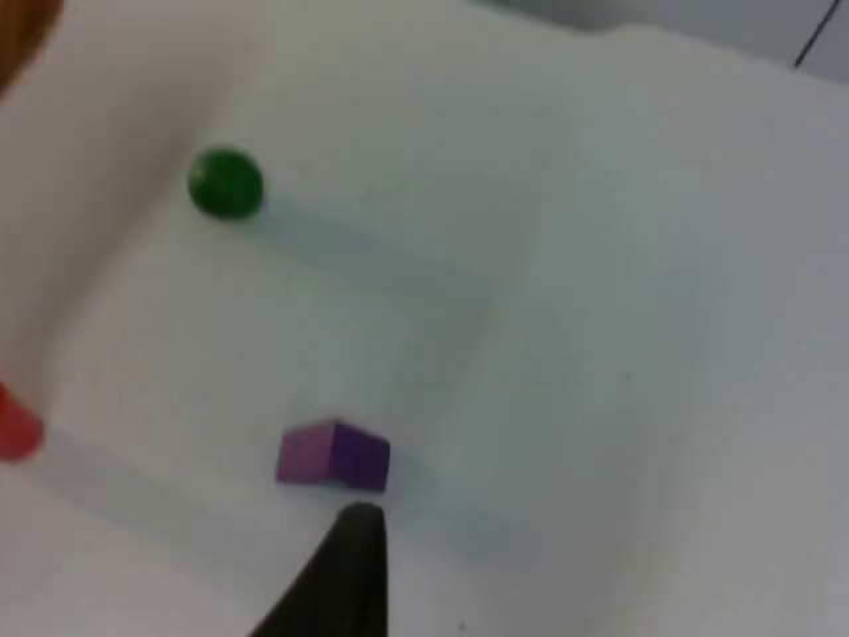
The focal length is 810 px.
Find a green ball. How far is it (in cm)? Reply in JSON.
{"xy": [226, 179], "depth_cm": 46.8}
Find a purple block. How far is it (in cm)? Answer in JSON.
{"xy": [328, 450], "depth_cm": 40.8}
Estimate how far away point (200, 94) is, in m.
0.540
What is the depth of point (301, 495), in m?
0.428
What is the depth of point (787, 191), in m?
0.541
